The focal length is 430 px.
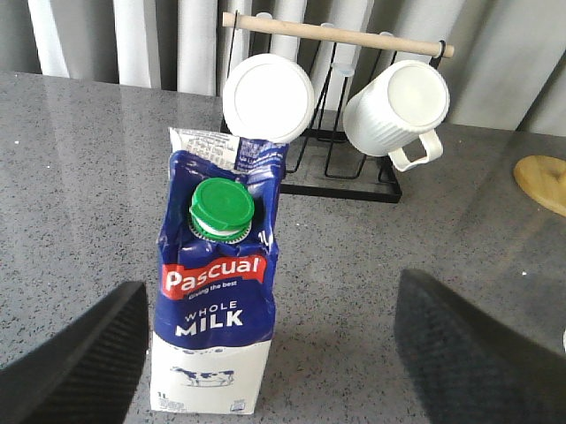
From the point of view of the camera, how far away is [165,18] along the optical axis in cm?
59.1

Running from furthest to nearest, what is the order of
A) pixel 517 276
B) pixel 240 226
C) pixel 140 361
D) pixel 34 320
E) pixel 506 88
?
pixel 506 88 → pixel 517 276 → pixel 34 320 → pixel 240 226 → pixel 140 361

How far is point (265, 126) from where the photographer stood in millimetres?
404

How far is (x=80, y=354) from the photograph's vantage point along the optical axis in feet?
0.242

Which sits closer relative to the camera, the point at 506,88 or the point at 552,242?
the point at 552,242

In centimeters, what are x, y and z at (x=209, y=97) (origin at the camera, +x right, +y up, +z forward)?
(-11.0, 14.1, 64.6)

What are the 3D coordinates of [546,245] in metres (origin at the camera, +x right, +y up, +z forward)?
(0.316, -0.063, 0.525)

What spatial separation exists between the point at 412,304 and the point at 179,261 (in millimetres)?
128

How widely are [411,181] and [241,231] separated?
1.339 ft

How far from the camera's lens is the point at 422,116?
425 mm

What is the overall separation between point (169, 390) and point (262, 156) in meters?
0.162

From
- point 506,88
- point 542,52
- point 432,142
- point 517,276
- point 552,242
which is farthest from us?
point 506,88

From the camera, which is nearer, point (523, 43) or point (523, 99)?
point (523, 43)

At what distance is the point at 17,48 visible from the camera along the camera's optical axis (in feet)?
2.016

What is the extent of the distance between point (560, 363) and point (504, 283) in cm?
44.5

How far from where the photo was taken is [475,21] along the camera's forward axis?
2.089 ft

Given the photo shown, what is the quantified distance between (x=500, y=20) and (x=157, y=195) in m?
0.532

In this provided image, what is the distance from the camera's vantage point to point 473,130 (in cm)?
70.3

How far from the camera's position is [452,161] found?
0.624 m

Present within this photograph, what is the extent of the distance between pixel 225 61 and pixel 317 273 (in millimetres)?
344

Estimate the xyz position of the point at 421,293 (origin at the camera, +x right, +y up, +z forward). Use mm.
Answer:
(30, -22, 94)

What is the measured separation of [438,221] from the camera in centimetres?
52.1

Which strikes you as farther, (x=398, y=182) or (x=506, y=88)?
(x=506, y=88)
